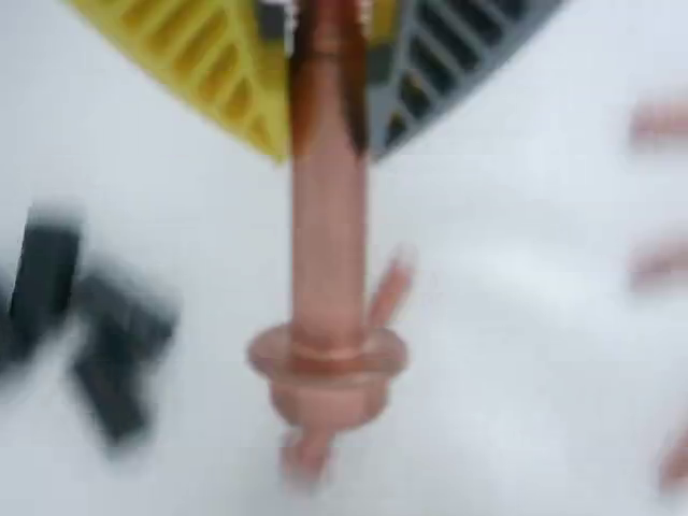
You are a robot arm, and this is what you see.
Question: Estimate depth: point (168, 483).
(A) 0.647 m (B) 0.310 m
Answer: (B) 0.310 m

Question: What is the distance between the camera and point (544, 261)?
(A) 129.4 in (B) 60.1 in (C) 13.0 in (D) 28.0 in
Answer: (C) 13.0 in

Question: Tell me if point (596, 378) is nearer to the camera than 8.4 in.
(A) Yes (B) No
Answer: (B) No

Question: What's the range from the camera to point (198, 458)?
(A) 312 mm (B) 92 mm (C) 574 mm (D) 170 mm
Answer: (A) 312 mm

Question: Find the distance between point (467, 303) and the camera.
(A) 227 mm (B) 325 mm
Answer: (B) 325 mm

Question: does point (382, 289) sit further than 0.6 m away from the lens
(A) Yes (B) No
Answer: (B) No

